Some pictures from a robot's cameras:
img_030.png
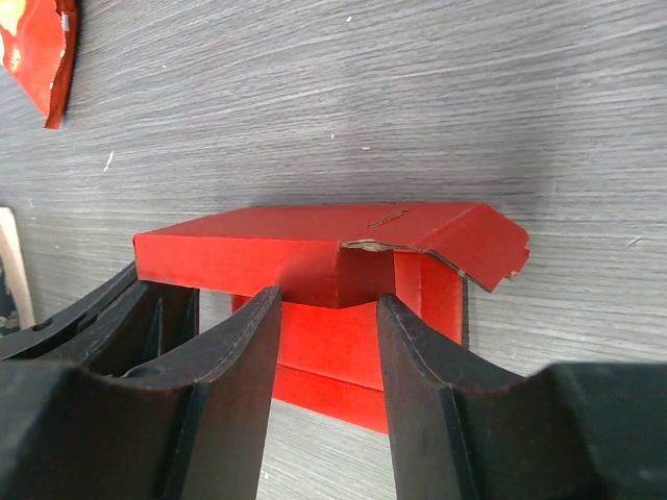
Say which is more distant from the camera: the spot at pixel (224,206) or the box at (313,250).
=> The spot at pixel (224,206).
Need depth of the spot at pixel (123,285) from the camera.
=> Approx. 206 millimetres.
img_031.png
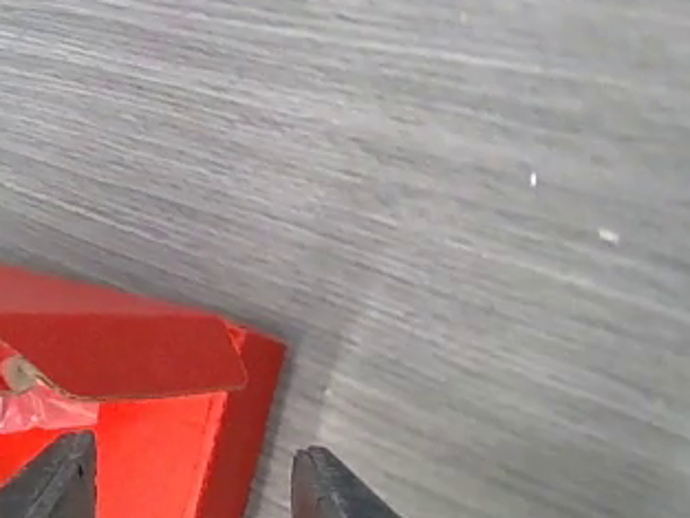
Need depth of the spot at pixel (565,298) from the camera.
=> Approx. 200 millimetres.
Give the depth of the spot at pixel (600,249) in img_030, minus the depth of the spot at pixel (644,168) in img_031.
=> -37 millimetres.
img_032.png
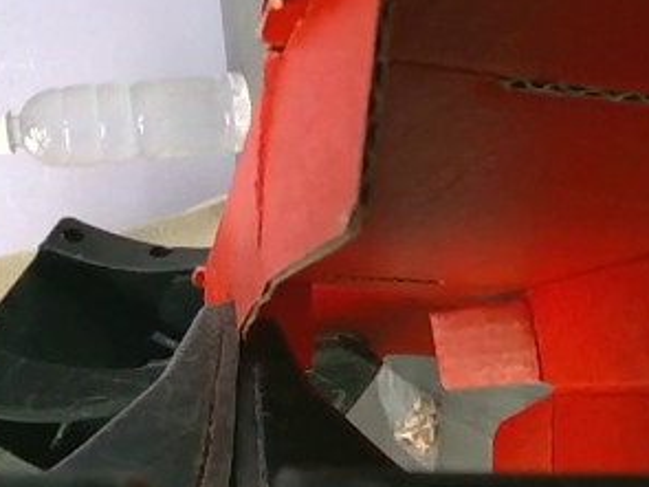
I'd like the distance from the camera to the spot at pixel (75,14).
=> Approx. 840 millimetres.
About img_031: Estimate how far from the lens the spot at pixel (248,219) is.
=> Approx. 240 millimetres.
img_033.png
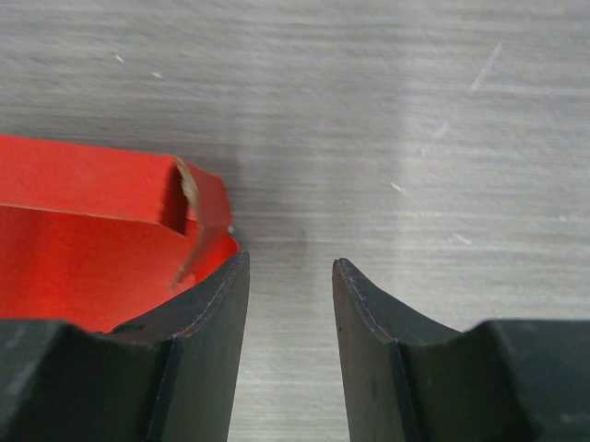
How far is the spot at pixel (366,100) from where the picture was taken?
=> Approx. 195 millimetres.
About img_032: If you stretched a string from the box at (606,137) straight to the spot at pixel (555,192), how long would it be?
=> Approx. 21 millimetres.
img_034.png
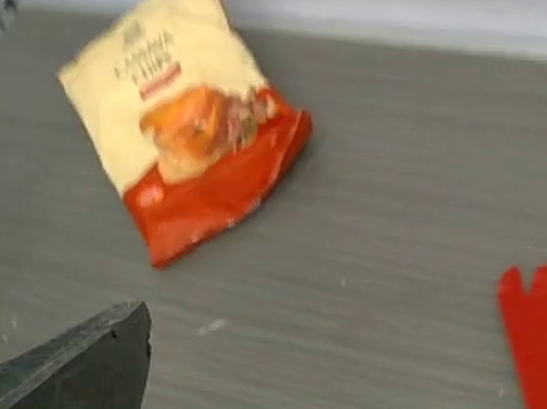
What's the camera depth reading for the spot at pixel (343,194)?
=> Approx. 621 millimetres.
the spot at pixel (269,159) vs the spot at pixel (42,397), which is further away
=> The spot at pixel (269,159).
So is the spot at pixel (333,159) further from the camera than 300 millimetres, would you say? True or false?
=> True.
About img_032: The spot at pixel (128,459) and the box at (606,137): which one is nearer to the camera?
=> The spot at pixel (128,459).
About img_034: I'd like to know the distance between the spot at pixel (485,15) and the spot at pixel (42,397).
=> Approx. 648 millimetres.
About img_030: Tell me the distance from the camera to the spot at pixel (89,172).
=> Approx. 373 millimetres.
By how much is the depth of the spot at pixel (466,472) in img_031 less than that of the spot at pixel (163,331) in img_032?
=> 90 millimetres.
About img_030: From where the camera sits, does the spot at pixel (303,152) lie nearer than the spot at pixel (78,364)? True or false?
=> False.
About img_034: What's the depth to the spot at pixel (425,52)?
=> Approx. 685 millimetres.
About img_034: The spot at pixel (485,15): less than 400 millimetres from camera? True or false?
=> False.
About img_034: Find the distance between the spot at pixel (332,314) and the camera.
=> Approx. 560 millimetres.
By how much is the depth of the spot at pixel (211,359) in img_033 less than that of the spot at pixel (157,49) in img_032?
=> 773 millimetres.
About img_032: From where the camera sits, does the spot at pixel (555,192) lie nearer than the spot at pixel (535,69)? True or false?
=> False.
